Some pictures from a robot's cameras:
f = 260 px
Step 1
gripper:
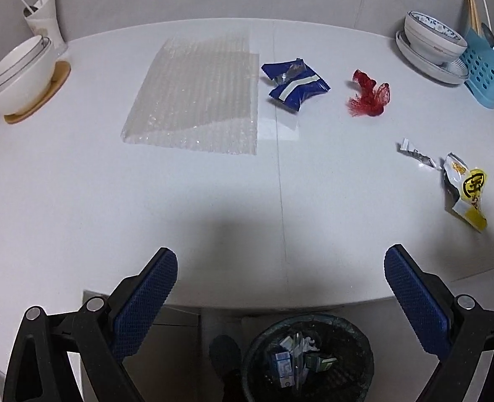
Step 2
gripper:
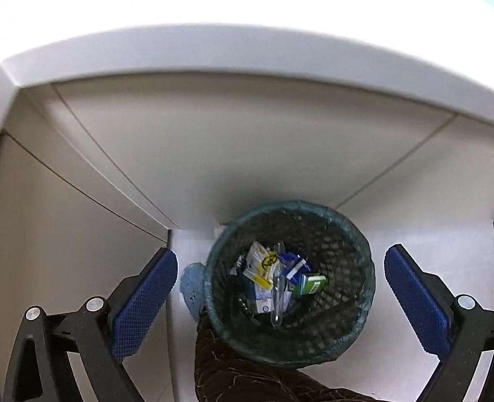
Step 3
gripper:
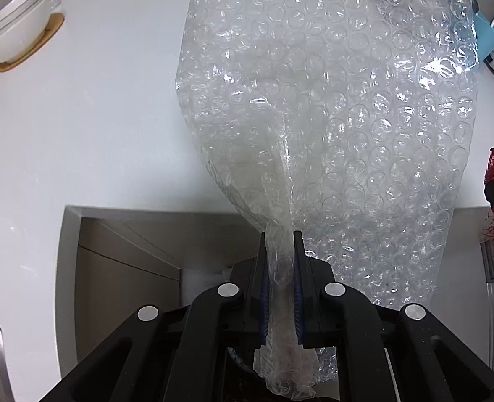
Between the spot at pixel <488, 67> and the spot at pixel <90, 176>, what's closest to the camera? the spot at pixel <90, 176>
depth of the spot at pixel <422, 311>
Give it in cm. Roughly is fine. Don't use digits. six centimetres
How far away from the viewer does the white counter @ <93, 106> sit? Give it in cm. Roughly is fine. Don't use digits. fourteen centimetres
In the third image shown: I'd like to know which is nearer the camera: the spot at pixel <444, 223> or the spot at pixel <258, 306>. the spot at pixel <258, 306>
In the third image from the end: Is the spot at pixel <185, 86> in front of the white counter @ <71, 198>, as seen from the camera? no
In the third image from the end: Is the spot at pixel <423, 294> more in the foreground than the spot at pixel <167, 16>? yes
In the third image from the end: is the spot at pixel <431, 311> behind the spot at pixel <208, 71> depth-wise no
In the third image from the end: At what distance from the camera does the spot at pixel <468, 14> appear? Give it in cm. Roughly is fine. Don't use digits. thirty-three centimetres
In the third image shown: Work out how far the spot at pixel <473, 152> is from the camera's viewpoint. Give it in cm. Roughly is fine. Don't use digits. fifteen centimetres
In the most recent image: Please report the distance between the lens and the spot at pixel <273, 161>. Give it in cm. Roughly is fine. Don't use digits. ten centimetres
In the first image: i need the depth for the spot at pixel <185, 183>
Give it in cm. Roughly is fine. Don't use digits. twenty-seven centimetres
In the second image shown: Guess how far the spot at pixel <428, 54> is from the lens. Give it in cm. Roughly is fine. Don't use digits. twelve centimetres
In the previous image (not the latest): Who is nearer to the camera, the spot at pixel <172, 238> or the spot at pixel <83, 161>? the spot at pixel <83, 161>
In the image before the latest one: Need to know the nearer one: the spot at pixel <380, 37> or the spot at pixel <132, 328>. the spot at pixel <132, 328>
